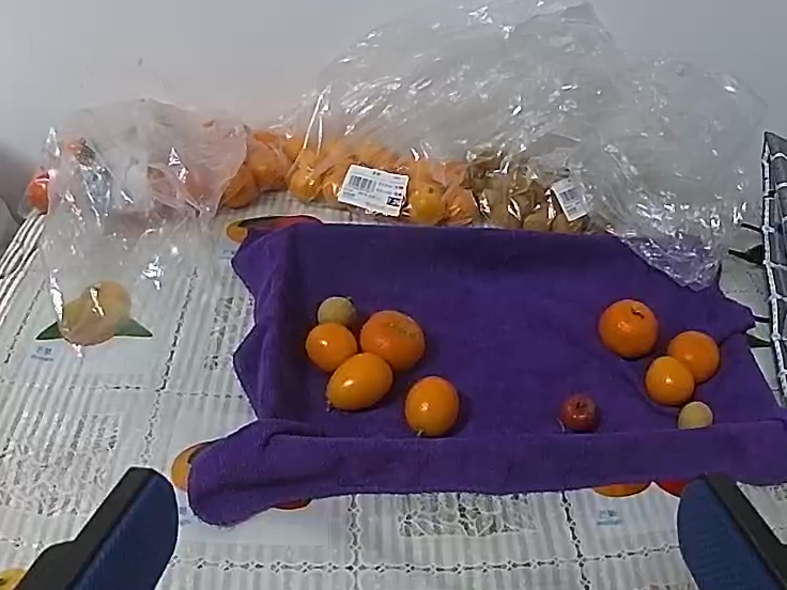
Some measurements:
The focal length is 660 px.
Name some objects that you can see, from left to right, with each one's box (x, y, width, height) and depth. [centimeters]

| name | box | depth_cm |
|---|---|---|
| clear plastic bag | [42, 100, 209, 246] | 47.9 |
| orange fruit | [305, 322, 53, 52] | 41.0 |
| orange fruit | [325, 353, 69, 59] | 39.2 |
| orange fruit | [359, 310, 66, 62] | 41.6 |
| orange fruit | [404, 375, 56, 61] | 38.2 |
| red fruit | [559, 393, 40, 39] | 39.7 |
| orange fruit | [598, 299, 61, 60] | 44.8 |
| orange fruit | [645, 355, 50, 51] | 42.0 |
| orange fruit | [665, 330, 57, 55] | 44.0 |

